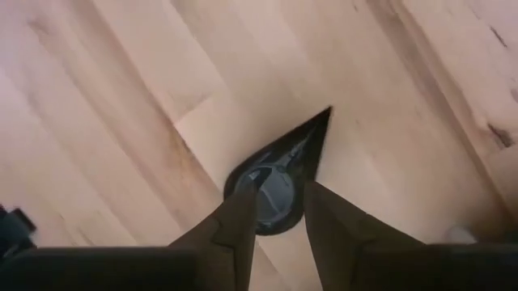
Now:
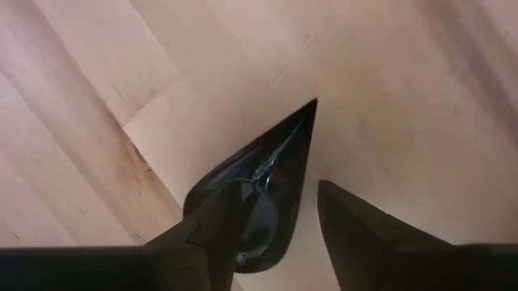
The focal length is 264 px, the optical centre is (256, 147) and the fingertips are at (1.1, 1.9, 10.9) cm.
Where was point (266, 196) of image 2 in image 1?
[289, 177]
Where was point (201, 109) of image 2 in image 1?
[241, 111]
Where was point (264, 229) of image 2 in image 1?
[285, 199]
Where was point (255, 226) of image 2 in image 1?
[282, 196]
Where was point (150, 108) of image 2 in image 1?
[200, 110]
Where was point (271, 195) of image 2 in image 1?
[292, 177]
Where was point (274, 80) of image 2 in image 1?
[296, 90]
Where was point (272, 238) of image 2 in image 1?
[290, 206]
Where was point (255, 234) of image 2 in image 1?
[282, 203]
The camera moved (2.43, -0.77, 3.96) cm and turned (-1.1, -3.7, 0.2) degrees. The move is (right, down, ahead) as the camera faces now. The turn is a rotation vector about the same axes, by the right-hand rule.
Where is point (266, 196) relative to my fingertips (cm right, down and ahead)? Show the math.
In image 1: (289, 177)
Lens distortion: small
With the camera's turn undone = (289, 177) rotated by (1.1, 3.7, -0.2) degrees = (306, 172)
Parallax in x = 306 - 266 = 40 px
Pixels from centre = 306 - 256 = 50 px
Depth = (focal length · move right - pixels from centre · move ahead) / parallax = (264 · 2.43 - 50 · 3.96) / 40 = (641.52 - 198) / 40 = 443.52 / 40 = 11.1 cm
Right of the camera = (x - centre x) · depth / focal length = (266 - 256) · 11.1 / 264 = 0.4 cm
Down from the camera = (y - centre y) · depth / focal length = (196 - 147) · 11.1 / 264 = 2.1 cm
Offset = (right, down, depth) - fingertips = (0.4, 2.1, 11.1) - (1.1, 1.9, 10.9) = (-0.7, 0.2, 0.2) cm
Between the fingers? yes
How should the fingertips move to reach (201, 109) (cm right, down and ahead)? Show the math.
In image 1: (241, 111)
Lens distortion: small
With the camera's turn undone = (241, 111) rotated by (1.1, 3.7, -0.2) degrees = (258, 106)
Parallax in x = 258 - 201 = 57 px
Pixels from centre = 258 - 256 = 2 px
Depth = (focal length · move right - pixels from centre · move ahead) / parallax = (264 · 2.43 - 2 · 3.96) / 57 = (641.52 - 7.92) / 57 = 633.6 / 57 = 11.1 cm
Right of the camera = (x - centre x) · depth / focal length = (201 - 256) · 11.1 / 264 = -2.3 cm
Down from the camera = (y - centre y) · depth / focal length = (109 - 147) · 11.1 / 264 = -1.6 cm
Offset = (right, down, depth) - fingertips = (-2.3, -1.6, 11.1) - (1.1, 1.9, 10.9) = (-3.4, -3.5, 0.2) cm
Between the fingers? no
